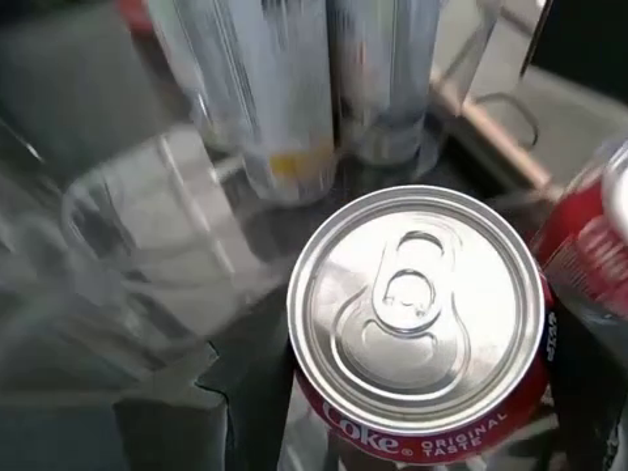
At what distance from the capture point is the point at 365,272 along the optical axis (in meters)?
0.090

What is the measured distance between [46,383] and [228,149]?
167 mm

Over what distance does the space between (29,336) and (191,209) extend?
0.362 feet

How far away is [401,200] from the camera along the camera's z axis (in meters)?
0.096

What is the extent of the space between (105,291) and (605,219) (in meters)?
0.249

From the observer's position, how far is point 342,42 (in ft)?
0.686

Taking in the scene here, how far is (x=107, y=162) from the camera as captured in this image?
1.026 ft

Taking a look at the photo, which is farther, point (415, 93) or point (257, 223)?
point (257, 223)

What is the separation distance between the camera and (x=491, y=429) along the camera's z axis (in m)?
0.077

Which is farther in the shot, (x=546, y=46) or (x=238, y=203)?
(x=546, y=46)

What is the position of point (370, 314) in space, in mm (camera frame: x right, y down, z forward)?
(12, 16, 85)

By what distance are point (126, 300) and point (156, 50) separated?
0.784 feet

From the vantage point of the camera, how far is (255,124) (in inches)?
8.47

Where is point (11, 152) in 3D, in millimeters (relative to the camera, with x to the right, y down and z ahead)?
(-216, -60, 327)

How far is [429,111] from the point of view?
0.862ft

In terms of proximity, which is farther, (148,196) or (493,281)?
(148,196)

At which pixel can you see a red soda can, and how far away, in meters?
(419, 329), 0.080 meters

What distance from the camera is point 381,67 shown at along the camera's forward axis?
0.216 m
